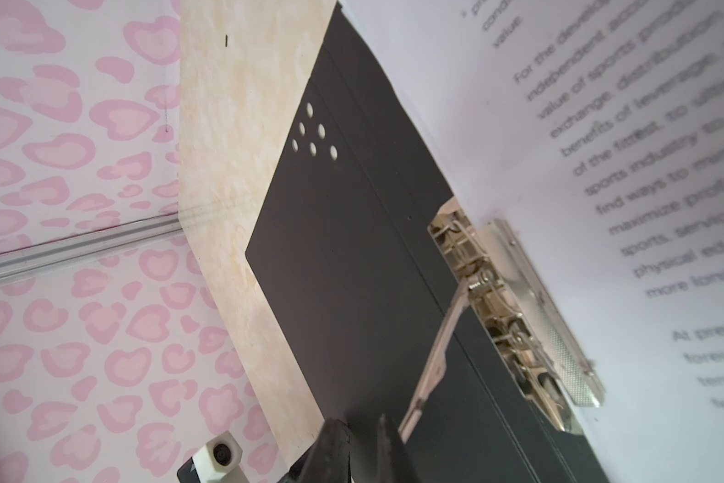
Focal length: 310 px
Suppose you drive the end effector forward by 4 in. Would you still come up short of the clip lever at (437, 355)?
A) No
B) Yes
A

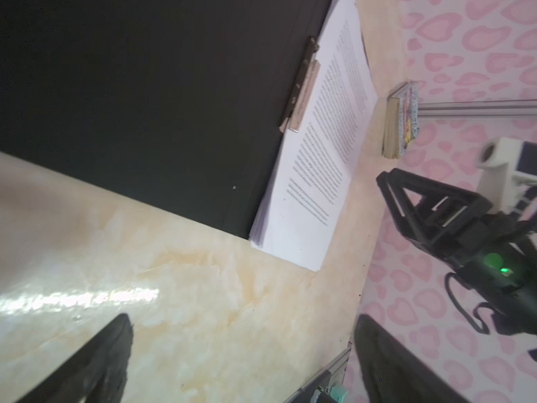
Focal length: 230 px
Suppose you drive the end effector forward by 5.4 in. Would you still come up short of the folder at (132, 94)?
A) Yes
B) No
B

